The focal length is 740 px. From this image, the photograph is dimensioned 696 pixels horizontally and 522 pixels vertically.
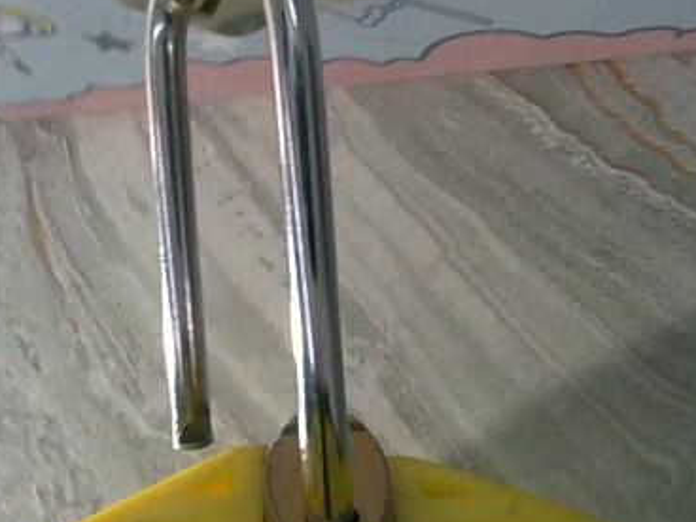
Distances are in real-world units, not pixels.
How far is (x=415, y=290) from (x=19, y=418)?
76 mm

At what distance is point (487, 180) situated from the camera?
0.100 m

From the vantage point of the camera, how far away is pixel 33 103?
132 mm

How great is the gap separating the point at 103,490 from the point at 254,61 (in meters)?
0.072

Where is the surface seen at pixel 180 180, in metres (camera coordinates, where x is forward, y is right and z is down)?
(0.079, -0.018, -0.009)

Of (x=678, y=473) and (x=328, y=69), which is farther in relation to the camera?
(x=328, y=69)

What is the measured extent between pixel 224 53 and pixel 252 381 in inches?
1.89

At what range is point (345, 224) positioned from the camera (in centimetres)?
10.8

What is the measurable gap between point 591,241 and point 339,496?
4.5 cm

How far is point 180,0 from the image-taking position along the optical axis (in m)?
0.074

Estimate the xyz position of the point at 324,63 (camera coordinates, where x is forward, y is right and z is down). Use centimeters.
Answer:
(10.5, -0.3, -2.8)

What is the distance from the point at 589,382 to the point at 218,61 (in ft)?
0.219

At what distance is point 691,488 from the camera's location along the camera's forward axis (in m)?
0.084

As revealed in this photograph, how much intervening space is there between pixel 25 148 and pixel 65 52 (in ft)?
0.129

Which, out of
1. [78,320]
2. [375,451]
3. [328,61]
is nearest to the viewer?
[375,451]

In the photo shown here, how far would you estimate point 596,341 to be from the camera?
0.297 feet

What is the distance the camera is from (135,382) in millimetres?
120

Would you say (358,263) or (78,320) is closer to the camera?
(358,263)

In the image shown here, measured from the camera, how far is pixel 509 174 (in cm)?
9.8

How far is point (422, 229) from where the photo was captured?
103mm

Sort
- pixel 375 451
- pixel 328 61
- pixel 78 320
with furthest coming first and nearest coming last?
pixel 78 320 → pixel 328 61 → pixel 375 451

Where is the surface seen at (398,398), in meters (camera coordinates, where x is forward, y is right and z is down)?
(0.100, 0.007, 0.018)

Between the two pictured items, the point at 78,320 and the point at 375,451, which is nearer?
the point at 375,451
